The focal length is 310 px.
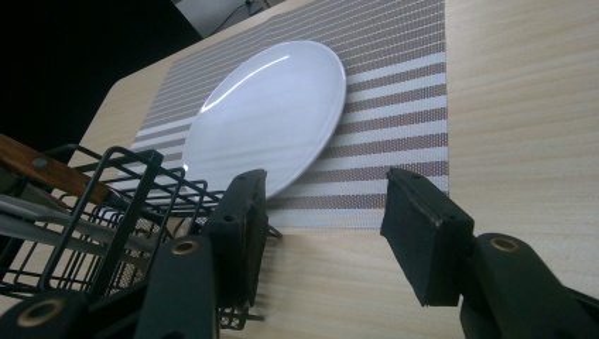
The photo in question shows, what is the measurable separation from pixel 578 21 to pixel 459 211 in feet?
0.746

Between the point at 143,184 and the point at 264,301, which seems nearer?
the point at 143,184

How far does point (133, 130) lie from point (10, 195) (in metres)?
0.352

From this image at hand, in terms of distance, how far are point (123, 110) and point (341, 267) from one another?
1.736 ft

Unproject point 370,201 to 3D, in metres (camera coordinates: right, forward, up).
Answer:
(0.052, 0.223, -0.023)

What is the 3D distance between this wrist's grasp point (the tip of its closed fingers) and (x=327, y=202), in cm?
13.1

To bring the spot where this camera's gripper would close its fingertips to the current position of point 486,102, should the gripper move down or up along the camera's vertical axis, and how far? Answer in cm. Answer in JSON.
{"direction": "up", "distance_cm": 5.4}

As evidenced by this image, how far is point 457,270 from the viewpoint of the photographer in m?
0.073

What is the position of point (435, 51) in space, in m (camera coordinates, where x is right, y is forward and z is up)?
(0.114, 0.256, 0.100)

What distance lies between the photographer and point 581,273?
14.9 cm

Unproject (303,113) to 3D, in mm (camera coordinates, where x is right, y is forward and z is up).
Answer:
(3, 297, 55)

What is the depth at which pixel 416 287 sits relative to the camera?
8.2 centimetres

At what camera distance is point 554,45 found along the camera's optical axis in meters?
0.206

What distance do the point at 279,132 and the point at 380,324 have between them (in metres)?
0.189

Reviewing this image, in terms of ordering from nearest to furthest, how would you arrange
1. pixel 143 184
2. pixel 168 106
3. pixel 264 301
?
pixel 143 184
pixel 264 301
pixel 168 106

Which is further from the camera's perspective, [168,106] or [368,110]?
[168,106]

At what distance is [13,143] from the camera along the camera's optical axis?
168 mm

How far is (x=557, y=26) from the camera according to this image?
0.212 meters

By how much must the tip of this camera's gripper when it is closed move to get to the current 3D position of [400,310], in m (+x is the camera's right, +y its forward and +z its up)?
(0.051, 0.068, -0.076)

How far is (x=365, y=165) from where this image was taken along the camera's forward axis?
0.239m

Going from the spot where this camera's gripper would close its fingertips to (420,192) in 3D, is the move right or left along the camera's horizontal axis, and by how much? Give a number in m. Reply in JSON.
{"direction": "right", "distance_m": 0.024}

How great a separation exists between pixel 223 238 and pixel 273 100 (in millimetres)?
275

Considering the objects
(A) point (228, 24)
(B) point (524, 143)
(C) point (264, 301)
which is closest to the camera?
(B) point (524, 143)

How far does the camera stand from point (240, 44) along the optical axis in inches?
17.49

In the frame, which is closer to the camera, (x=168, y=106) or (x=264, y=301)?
(x=264, y=301)

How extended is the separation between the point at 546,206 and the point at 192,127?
33.8 cm

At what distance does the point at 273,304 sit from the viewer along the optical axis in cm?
22.5
